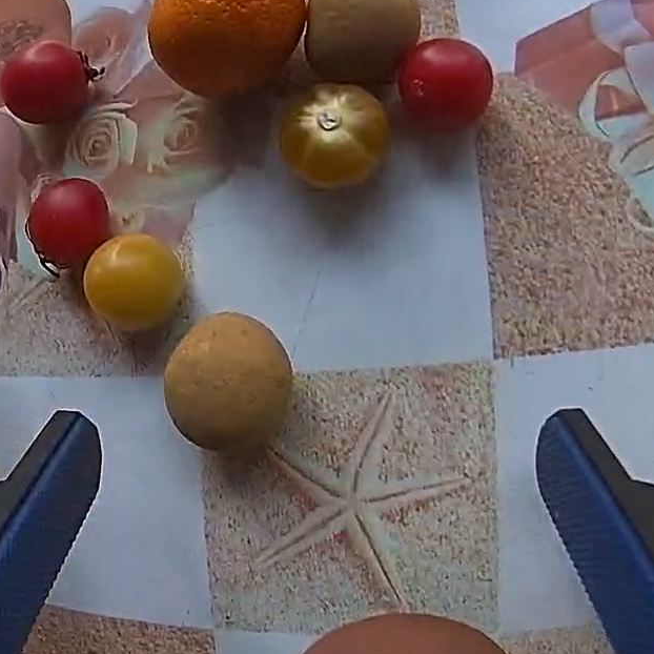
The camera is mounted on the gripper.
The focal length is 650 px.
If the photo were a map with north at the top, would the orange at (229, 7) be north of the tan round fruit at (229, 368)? Yes
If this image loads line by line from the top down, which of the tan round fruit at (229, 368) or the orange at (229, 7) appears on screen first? The orange
